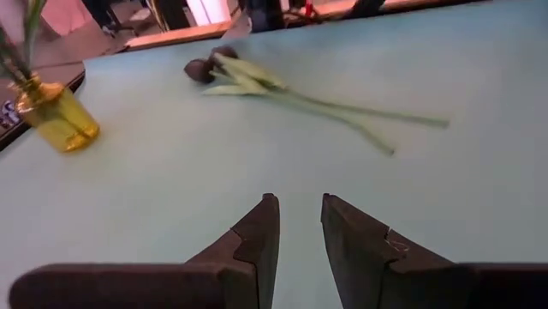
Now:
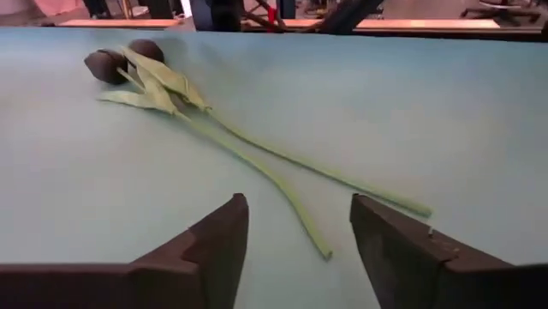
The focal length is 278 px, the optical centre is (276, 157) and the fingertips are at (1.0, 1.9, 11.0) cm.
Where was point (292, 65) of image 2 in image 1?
[336, 46]
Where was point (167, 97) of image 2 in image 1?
[257, 84]
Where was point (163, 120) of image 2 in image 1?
[256, 100]
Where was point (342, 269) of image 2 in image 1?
[402, 160]
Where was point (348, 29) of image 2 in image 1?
[374, 9]
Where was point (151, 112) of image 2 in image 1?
[247, 96]
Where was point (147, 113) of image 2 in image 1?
[243, 98]
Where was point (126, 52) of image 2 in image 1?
[219, 58]
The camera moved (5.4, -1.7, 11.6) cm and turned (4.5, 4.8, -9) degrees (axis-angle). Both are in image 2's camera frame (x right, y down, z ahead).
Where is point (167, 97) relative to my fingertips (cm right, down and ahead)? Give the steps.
Same point in image 1: (257, 84)
Lens distortion: small
Corrected for the turn = (257, 84) rotated by (-4.5, -4.8, 9) degrees = (244, 103)
Shift in x = 244 - 167 = 77 px
Pixels from centre = 244 - 276 = -32 px
Depth = (focal length * move right - pixels from centre * move ahead) / shift = (278 * 5.4 - (-32) * 11.6) / 77 = (1501.2 - (-371.2)) / 77 = 1872.4 / 77 = 24.3 cm
Right of the camera = (x - centre x) * depth / focal length = (167 - 276) * 24.3 / 278 = -9.5 cm
Down from the camera = (y - centre y) * depth / focal length = (97 - 157) * 24.3 / 278 = -5.2 cm
From the fingertips = (right, down, depth) - fingertips = (-9.5, -5.2, 24.3) - (1.0, 1.9, 11.0) = (-10.5, -7.1, 13.3) cm
Between the fingers? no
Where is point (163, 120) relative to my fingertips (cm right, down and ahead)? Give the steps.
Same point in image 1: (256, 100)
Lens distortion: small
Corrected for the turn = (256, 100) rotated by (-4.5, -4.8, 9) degrees = (240, 118)
Shift in x = 240 - 163 = 77 px
Pixels from centre = 240 - 276 = -36 px
Depth = (focal length * move right - pixels from centre * move ahead) / shift = (278 * 5.4 - (-36) * 11.6) / 77 = (1501.2 - (-417.6)) / 77 = 1918.8 / 77 = 24.9 cm
Right of the camera = (x - centre x) * depth / focal length = (163 - 276) * 24.9 / 278 = -10.1 cm
Down from the camera = (y - centre y) * depth / focal length = (120 - 157) * 24.9 / 278 = -3.3 cm
From the fingertips = (right, down, depth) - fingertips = (-10.1, -3.3, 24.9) - (1.0, 1.9, 11.0) = (-11.1, -5.2, 13.9) cm
Between the fingers? no
